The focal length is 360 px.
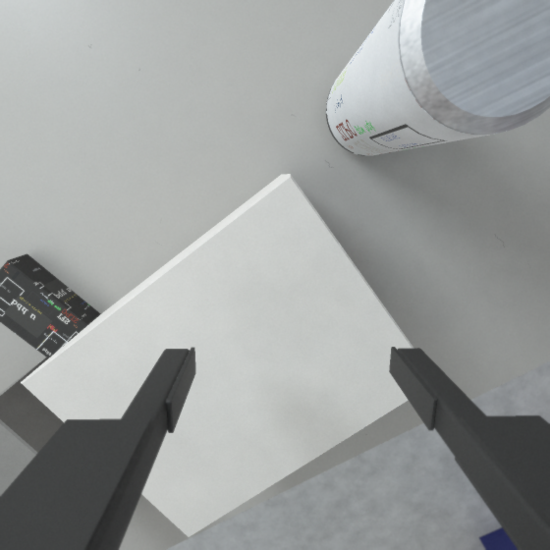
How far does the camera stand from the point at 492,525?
130.9 cm

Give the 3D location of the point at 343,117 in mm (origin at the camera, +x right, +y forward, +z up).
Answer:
(34, 178, 78)

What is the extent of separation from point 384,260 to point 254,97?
0.13 meters

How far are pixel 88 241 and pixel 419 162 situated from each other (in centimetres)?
22.1

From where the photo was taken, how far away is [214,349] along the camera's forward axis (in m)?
0.16

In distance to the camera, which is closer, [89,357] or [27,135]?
[89,357]

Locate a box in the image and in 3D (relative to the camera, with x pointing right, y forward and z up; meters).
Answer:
(254, 356), at (-0.009, 0.165, -0.037)

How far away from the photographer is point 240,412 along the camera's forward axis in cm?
17.3

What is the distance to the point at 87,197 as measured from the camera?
232 millimetres

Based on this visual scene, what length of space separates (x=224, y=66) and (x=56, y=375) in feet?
0.62

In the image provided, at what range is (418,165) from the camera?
231 millimetres

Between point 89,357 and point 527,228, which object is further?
point 527,228

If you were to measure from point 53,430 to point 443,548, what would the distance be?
1620 millimetres

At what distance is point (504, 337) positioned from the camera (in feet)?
0.87

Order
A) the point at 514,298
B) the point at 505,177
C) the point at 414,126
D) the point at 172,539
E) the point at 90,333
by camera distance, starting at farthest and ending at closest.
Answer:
the point at 172,539 > the point at 514,298 > the point at 505,177 > the point at 90,333 > the point at 414,126

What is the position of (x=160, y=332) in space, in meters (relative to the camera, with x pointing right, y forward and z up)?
(-0.051, 0.161, -0.025)

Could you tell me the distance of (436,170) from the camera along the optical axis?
0.763 feet

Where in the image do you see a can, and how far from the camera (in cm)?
[443,75], 9.6 cm

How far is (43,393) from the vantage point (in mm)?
167
